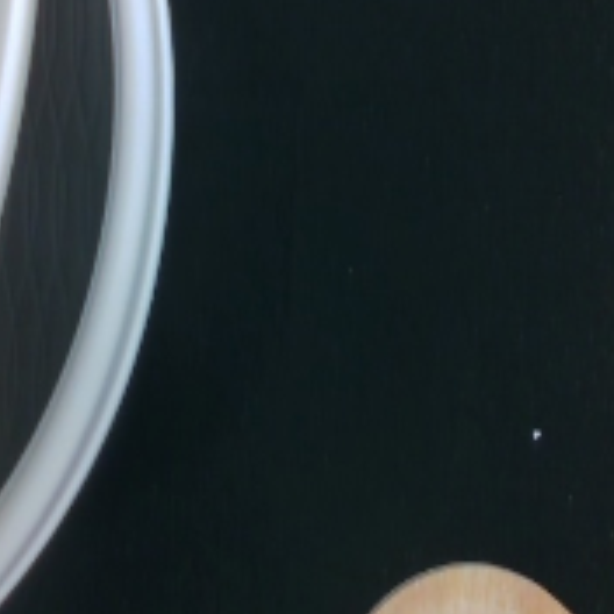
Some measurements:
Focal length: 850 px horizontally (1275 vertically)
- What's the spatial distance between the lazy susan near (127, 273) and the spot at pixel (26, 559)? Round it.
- 8 centimetres
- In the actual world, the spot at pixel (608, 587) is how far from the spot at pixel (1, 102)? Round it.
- 25 centimetres
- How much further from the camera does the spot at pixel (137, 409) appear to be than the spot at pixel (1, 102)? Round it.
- 17 centimetres
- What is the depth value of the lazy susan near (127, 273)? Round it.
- 31 centimetres
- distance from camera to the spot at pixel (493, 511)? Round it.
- 32 centimetres
